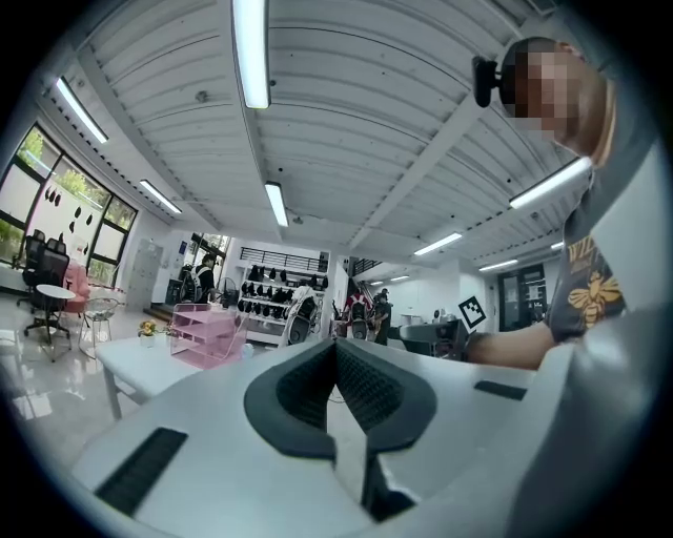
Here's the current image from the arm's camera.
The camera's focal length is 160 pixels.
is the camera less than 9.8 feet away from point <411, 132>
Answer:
yes
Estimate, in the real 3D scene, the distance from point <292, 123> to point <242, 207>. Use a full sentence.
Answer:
The straight-line distance between point <292, 123> and point <242, 207> is 7.6 feet.
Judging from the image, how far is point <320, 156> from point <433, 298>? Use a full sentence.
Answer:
The segment joining point <320, 156> and point <433, 298> has a length of 17.2 feet.
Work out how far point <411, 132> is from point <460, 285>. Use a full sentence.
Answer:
The estimated distance from point <460, 285> to point <411, 132> is 14.7 feet.
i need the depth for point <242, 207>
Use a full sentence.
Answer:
The estimated depth of point <242, 207> from the camera is 9.9 feet.
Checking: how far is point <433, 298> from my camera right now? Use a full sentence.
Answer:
Point <433, 298> appears at a camera distance of 15.7 feet.
